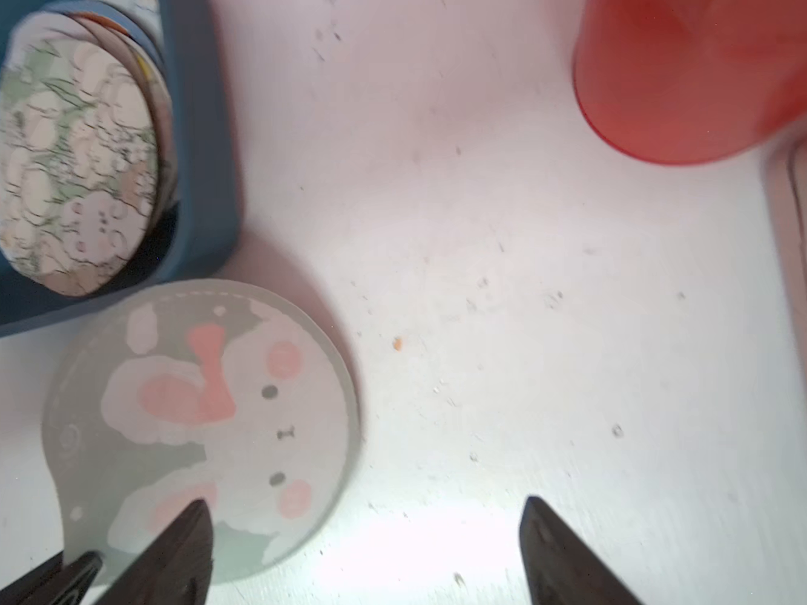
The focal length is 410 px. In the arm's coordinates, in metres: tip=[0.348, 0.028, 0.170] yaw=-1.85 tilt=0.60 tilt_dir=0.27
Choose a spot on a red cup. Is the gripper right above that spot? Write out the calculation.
Red cup: at (737, 22)
Spot straight below the gripper: (460, 390)
Error right in the picture ≈ 0.087 m
Error up in the picture ≈ 0.117 m
Picture right, in the arm's axes = (cos(yaw), sin(yaw)) = (cos(-1.85), sin(-1.85)) = (-0.276, -0.961)
Picture up, in the arm's axes = (-sin(yaw), cos(yaw)) = (0.961, -0.276)
Move = error right × picture right + error up × picture up = 0.087 × (-0.276, -0.961) + 0.117 × (0.961, -0.276) = (0.088, -0.116) m
Goal = tip + move = (0.348, 0.028) + (0.088, -0.116) = (0.436, -0.088) m
Length of the move = √(0.088² + (-0.116)²) = 0.146 m
Lined up (within 0.02 m)? 0.146 ≥ 0.02, so no
